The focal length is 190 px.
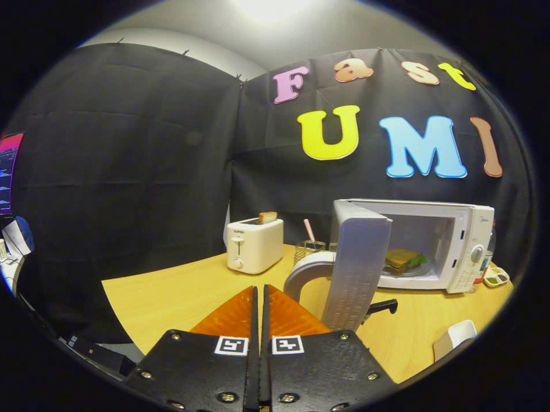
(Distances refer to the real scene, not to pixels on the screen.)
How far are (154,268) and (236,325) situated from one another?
91.9 centimetres

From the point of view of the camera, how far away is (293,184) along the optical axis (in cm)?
87.0

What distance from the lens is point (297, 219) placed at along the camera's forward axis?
86.1 cm

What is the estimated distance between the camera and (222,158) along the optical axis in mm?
1025

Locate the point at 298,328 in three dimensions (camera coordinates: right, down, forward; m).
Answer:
(0.014, 0.076, 0.080)

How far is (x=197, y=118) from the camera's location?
890mm

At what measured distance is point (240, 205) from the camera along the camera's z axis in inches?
41.36

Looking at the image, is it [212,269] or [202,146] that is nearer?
[212,269]

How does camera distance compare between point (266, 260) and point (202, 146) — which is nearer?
point (266, 260)

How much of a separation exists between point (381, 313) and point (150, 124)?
3.817ft

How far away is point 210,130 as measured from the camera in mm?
955

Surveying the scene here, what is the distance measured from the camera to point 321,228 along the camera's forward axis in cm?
79.2

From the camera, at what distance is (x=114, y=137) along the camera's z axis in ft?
1.821

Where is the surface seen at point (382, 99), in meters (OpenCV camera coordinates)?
(0.489, -0.551, 0.602)

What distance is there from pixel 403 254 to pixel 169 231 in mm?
949

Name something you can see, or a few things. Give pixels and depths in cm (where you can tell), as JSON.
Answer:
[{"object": "white microwave", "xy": [455, 246]}, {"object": "monitor", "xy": [4, 174]}, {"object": "white dish", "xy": [454, 337]}, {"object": "wooden table", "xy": [177, 297], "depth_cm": 33.9}, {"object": "curved white handle", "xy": [305, 272]}, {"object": "white toaster", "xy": [254, 245], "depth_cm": 51.0}]

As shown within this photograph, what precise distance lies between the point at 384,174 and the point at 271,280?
59.0 centimetres

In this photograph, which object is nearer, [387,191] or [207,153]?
[387,191]
